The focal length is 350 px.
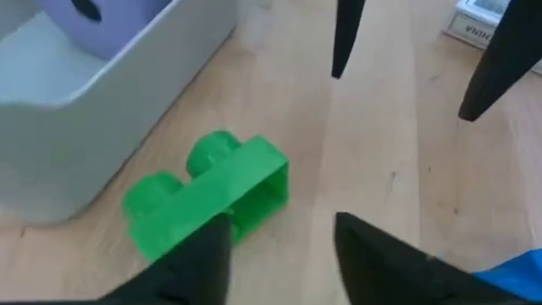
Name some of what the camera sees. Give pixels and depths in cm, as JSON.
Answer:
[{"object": "grey bin", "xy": [59, 126], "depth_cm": 11.6}, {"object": "green block", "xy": [206, 191], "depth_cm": 12.7}]

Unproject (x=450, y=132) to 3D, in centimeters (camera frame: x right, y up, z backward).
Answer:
(9.2, 1.0, -18.7)

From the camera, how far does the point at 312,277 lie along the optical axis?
0.140 m

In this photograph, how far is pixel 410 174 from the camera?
171 mm

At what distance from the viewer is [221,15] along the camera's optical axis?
0.636ft

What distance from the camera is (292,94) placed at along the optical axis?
195 mm

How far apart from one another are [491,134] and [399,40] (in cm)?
7.8

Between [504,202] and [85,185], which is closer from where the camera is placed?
[85,185]

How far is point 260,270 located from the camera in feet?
0.458

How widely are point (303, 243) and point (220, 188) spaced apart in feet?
0.147

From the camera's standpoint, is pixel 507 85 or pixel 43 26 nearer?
pixel 507 85

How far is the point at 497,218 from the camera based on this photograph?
16.1cm

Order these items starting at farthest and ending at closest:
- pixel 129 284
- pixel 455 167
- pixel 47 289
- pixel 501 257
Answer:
pixel 455 167 > pixel 501 257 > pixel 47 289 > pixel 129 284

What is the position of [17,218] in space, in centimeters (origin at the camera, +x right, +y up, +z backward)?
(-10.8, -2.8, -14.1)

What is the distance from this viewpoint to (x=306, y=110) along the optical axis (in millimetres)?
189

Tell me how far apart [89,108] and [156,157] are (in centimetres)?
4.7

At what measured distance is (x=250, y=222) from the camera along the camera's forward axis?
0.150 meters

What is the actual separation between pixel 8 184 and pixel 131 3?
0.319 ft
